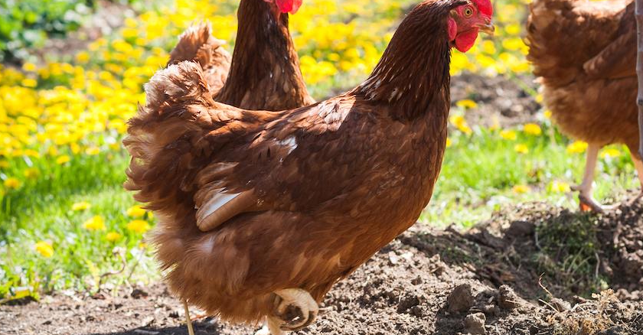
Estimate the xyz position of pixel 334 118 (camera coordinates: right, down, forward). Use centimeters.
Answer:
(5, -19, 339)

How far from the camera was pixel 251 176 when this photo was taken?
330 cm

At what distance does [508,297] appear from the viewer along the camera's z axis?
375cm

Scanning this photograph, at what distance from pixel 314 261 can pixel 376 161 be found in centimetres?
44

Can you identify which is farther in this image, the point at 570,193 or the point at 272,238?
the point at 570,193

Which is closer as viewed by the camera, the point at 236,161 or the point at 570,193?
the point at 236,161

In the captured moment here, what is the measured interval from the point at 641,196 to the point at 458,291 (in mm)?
1528

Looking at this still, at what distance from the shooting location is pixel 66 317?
435cm

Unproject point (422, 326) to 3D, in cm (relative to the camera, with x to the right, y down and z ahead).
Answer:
(43, 68, 374)

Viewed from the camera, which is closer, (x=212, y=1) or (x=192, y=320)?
(x=192, y=320)

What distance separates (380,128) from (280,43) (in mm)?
1257

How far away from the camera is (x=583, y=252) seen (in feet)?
14.9

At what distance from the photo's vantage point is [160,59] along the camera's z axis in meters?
7.65

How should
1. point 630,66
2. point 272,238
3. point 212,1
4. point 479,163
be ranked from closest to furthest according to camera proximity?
point 272,238
point 630,66
point 479,163
point 212,1

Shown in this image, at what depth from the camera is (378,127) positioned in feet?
10.9

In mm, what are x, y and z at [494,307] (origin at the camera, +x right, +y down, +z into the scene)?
(736, 594, 3738)

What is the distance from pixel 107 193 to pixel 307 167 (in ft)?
8.79

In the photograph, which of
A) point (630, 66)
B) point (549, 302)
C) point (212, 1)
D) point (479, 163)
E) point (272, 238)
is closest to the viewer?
point (272, 238)

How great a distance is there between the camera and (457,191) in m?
5.70

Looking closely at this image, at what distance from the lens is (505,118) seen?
21.8 feet

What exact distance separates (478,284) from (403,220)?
842 mm

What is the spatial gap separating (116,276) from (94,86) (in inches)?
105

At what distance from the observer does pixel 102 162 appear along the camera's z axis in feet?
19.6
